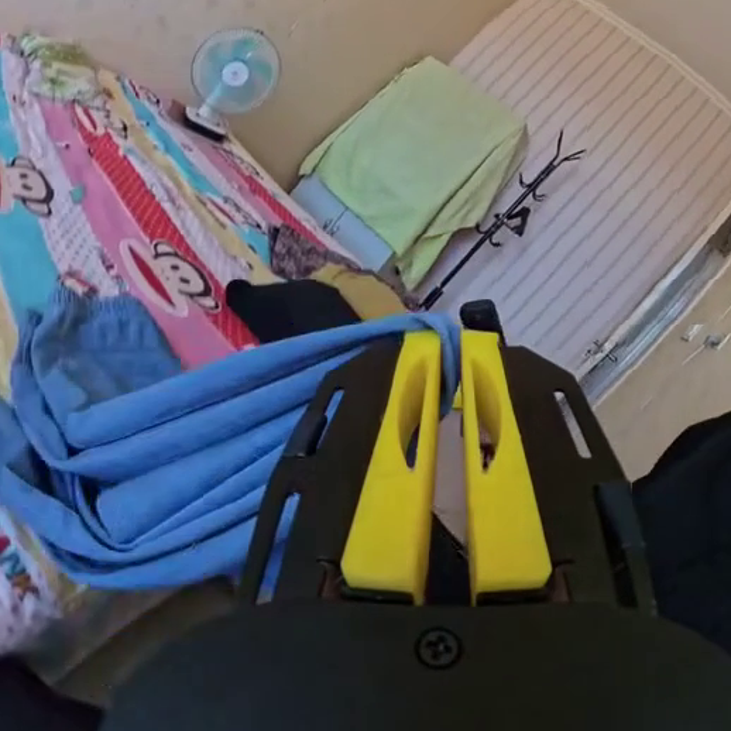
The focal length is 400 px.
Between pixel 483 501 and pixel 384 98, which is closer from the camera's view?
pixel 483 501

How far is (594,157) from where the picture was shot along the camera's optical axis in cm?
226.7

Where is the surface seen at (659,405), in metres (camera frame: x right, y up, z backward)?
(1.024, -0.161, -1.141)

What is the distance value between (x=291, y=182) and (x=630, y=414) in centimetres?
255.8

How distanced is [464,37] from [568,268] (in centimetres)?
206.5

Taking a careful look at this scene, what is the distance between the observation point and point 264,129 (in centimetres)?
213.6

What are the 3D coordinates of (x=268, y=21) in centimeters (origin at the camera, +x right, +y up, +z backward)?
(-59.9, 169.2, -155.1)

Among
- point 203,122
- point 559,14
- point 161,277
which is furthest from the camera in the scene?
point 559,14

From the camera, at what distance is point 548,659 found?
42 millimetres

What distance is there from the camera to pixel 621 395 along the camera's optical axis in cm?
153.1

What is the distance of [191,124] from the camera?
4.990ft

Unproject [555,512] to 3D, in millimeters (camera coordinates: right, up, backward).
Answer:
(35, -29, -67)

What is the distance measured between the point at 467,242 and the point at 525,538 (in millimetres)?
2812

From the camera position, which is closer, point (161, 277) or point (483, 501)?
point (483, 501)

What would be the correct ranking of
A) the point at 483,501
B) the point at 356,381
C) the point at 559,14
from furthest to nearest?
the point at 559,14
the point at 356,381
the point at 483,501

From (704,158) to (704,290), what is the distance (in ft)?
5.140

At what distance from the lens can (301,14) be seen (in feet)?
5.291

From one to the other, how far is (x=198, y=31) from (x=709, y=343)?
2.556 meters

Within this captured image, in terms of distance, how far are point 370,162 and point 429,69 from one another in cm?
85.8

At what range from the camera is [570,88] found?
2.258 meters

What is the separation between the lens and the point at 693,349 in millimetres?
1171

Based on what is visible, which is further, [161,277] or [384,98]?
[384,98]

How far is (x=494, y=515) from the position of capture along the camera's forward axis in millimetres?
69
